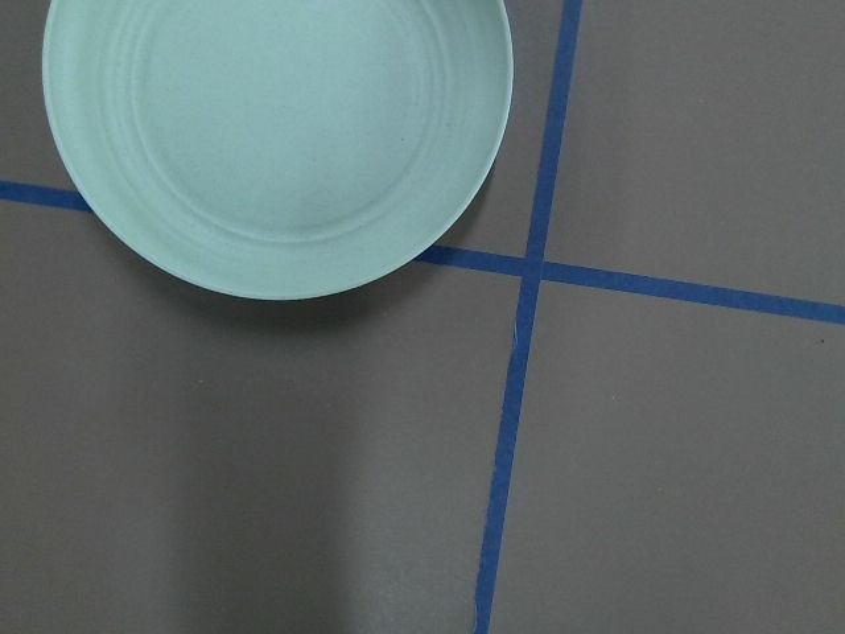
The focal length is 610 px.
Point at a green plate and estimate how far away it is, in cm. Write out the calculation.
Position in the image: (279, 132)
Endpoints: (58, 149), (498, 149)
Size in pixels = 498 − 58 = 440 px
Real size ≈ 21.5 cm
Depth = focal length × real size ÷ size in pixels = 610 × 21.5 ÷ 440 = 29.8 cm
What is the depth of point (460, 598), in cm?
33.6
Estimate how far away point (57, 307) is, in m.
0.327
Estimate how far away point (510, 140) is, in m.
0.335
